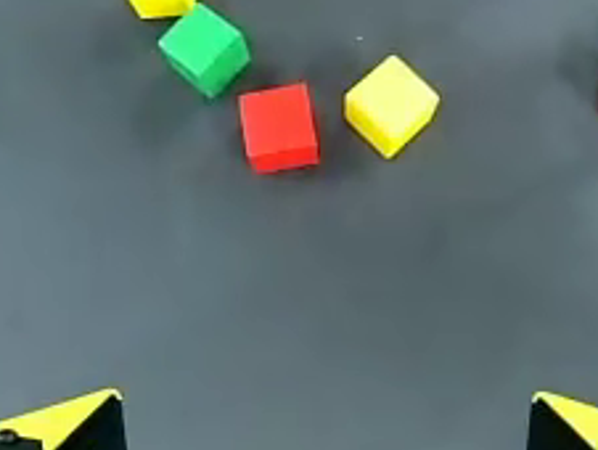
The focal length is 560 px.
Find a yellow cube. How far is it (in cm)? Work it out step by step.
Location: (390, 104)
Endpoints: (363, 78), (416, 130)
Size in the image = √((416 − 363)² + (130 − 78)²) = 74 px
True size ≈ 3.3 cm
Distance = focal length × true size ÷ size in the image = 560 × 3.3 ÷ 74 = 25.0 cm
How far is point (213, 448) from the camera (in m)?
0.24
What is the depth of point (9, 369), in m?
0.25
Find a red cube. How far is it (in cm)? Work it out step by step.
Location: (279, 125)
Endpoints: (245, 134), (313, 123)
Size in the image = √((313 − 245)² + (134 − 123)²) = 69 px
True size ≈ 3.0 cm
Distance = focal length × true size ÷ size in the image = 560 × 3.0 ÷ 69 = 24.3 cm
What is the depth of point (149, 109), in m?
0.28
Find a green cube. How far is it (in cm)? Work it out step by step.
Location: (202, 46)
Endpoints: (181, 73), (230, 24)
Size in the image = √((230 − 181)² + (73 − 24)²) = 69 px
True size ≈ 3.2 cm
Distance = focal length × true size ÷ size in the image = 560 × 3.2 ÷ 69 = 26.0 cm
